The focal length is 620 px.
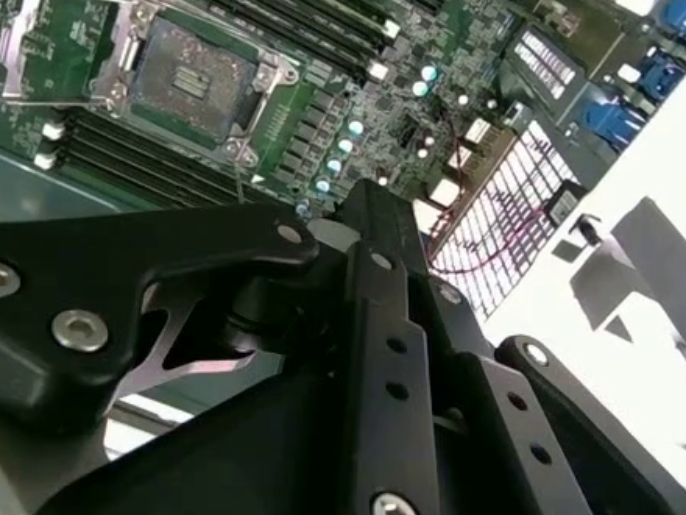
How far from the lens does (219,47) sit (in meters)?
0.329

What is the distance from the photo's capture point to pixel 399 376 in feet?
0.291

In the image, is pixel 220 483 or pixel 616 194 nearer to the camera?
pixel 220 483

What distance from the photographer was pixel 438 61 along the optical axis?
333 millimetres

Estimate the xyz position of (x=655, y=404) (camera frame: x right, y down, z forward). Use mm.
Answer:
(247, 116, 490)

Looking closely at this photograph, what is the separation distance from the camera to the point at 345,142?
350 millimetres

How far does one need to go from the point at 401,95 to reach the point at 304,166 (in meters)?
0.069

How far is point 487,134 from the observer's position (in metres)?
0.337

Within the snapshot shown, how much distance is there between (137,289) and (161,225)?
0.060 feet

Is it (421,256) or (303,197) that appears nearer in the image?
(421,256)

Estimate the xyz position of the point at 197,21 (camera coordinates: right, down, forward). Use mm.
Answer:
(-77, -124, 322)

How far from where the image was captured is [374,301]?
106 mm

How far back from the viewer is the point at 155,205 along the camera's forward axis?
14.98 inches

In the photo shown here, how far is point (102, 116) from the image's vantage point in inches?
13.81

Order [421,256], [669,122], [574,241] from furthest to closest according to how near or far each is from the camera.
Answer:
[574,241], [669,122], [421,256]

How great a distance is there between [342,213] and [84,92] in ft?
0.832

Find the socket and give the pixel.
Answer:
(187,74)

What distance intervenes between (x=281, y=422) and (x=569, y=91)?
204mm
